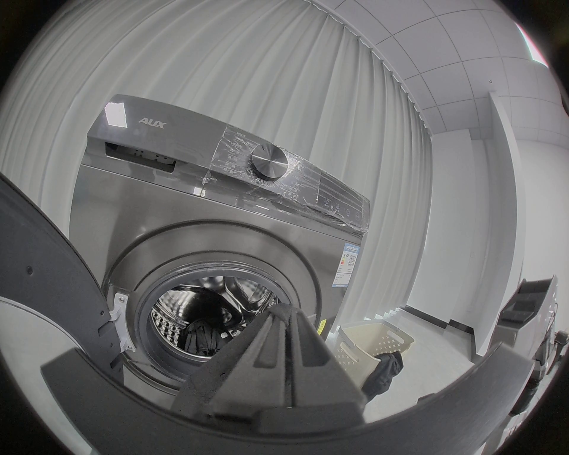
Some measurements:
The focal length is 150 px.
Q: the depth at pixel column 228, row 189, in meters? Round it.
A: 0.21 m
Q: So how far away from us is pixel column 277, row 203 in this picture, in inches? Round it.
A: 10 in
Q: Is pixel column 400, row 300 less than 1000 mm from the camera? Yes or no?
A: no
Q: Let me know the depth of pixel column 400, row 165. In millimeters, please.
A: 1167 mm
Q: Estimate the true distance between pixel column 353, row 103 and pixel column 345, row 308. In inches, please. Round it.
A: 58 in
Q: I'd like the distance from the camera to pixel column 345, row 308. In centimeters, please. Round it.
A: 103 cm
